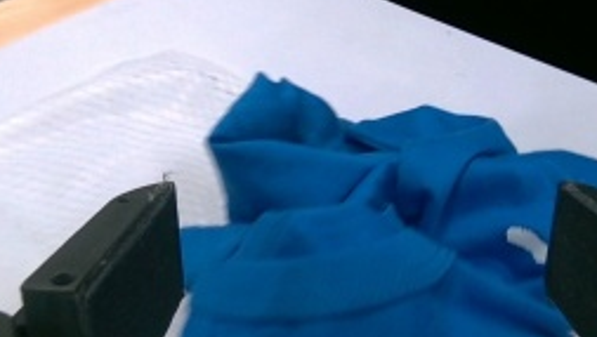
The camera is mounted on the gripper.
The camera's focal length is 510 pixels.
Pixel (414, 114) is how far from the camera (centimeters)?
approximately 22.9 centimeters
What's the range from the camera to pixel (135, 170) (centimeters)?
approximately 26.3 centimeters
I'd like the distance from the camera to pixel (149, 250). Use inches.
approximately 3.3 inches
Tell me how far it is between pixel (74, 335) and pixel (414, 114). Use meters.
approximately 0.189 meters
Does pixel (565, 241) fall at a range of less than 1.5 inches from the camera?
no
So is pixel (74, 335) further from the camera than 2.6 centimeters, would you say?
yes
